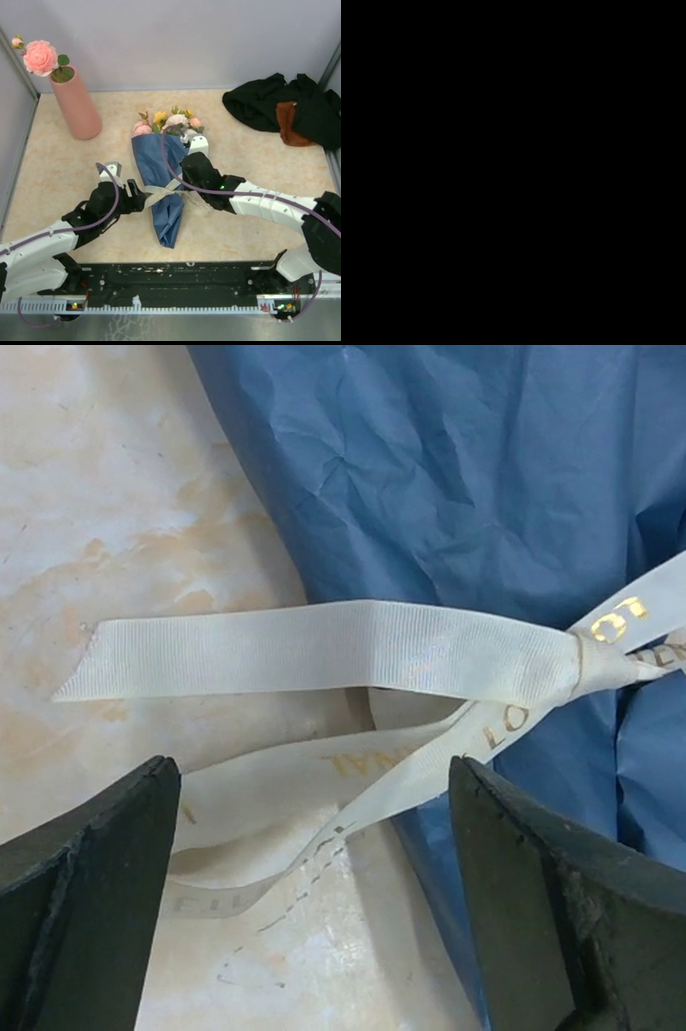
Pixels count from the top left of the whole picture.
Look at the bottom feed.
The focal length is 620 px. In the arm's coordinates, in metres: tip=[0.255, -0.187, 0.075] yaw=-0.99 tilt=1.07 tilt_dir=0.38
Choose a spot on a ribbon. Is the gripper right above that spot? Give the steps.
Ribbon: at (338, 648)
Going straight down, the gripper lands at: (253, 775)
Gap right in the image ≈ 0.016 m
Gap up in the image ≈ 0.036 m
Image right, in the arm's axes = (cos(yaw), sin(yaw)) = (cos(-0.99), sin(-0.99)) = (0.549, -0.836)
Image up, in the arm's axes = (-sin(yaw), cos(yaw)) = (0.836, 0.549)
Move = gap right × image right + gap up × image up = 0.016 × (0.549, -0.836) + 0.036 × (0.836, 0.549) = (0.039, 0.006) m
New position = tip + move = (0.255, -0.187) + (0.039, 0.006) = (0.294, -0.181) m
Length of the move = √(0.039² + 0.006²) = 0.039 m
Lined up (within 0.02 m)? 0.039 ≥ 0.02, so no
